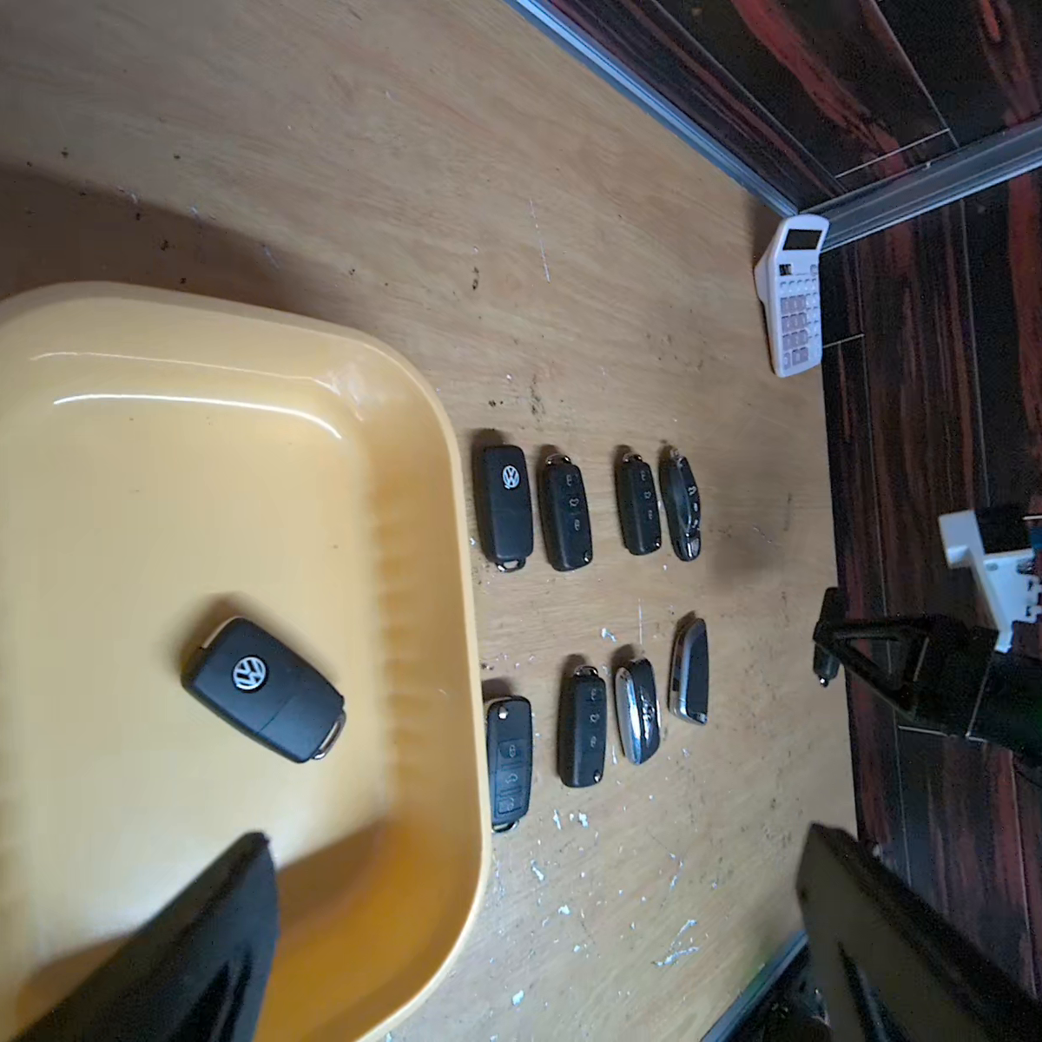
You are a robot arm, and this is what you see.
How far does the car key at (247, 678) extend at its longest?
68 mm
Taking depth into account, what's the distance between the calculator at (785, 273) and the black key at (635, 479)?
347 mm
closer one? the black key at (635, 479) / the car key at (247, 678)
the car key
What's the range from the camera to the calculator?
620 mm
